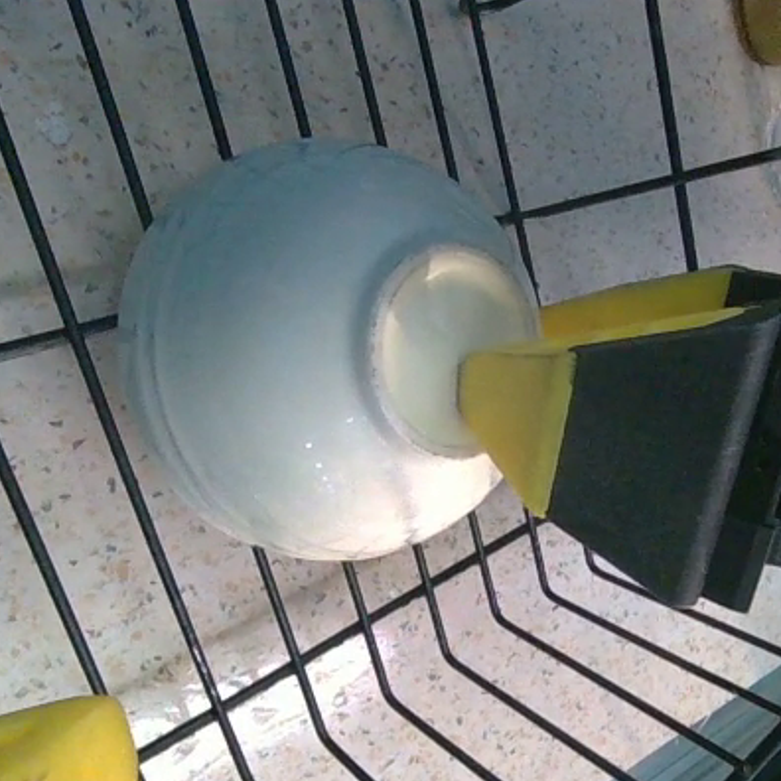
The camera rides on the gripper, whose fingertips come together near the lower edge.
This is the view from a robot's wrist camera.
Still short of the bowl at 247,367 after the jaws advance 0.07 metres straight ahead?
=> Yes
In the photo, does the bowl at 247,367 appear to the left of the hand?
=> Yes
